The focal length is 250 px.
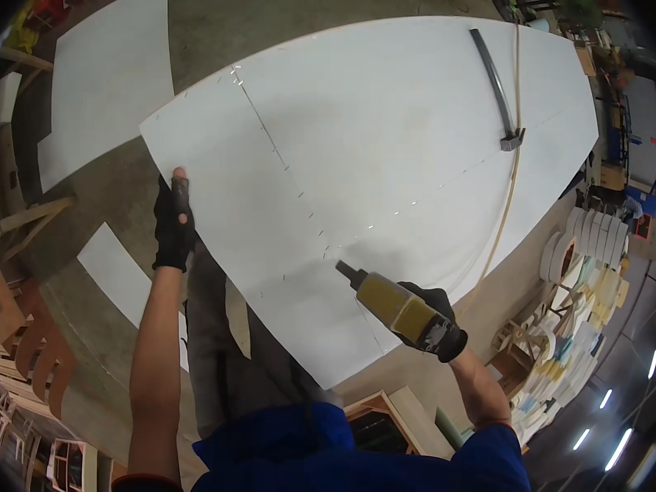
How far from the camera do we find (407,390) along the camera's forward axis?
212.1cm

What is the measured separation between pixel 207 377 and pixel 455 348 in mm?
509

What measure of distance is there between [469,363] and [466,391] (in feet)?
0.212

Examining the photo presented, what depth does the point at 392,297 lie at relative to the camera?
0.927 ft

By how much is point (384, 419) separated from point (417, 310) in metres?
2.423

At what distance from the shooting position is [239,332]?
76.4cm

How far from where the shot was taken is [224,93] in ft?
0.910

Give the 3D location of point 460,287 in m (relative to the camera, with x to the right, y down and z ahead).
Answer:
(0.320, 0.100, 0.544)

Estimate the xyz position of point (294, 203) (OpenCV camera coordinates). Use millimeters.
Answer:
(-48, -63, 363)

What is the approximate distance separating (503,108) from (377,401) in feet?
7.891

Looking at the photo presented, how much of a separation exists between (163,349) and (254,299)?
0.176 meters

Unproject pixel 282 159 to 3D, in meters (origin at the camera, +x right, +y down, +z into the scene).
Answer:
(-0.063, -0.121, 0.336)

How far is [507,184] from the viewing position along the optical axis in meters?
0.507

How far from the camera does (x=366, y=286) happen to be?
0.321 m

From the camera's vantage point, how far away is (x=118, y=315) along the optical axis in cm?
104.8

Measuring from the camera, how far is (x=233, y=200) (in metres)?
0.334

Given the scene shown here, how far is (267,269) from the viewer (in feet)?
1.261
